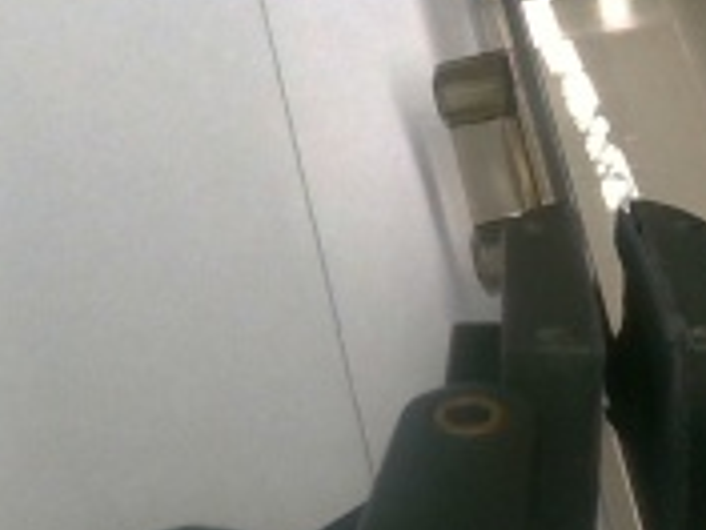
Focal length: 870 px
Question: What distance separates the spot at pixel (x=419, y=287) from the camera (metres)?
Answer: I'd estimate 0.132 m.

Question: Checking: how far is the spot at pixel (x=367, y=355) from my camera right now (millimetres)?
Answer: 130 mm from the camera.

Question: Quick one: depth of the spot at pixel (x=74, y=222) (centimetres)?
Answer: It's about 14.1 cm away.

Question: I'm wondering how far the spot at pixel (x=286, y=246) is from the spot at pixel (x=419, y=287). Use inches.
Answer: I get 0.8 in.

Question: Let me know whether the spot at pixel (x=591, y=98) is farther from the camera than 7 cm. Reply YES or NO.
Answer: YES.

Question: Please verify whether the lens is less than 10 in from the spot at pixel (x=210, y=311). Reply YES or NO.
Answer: YES.

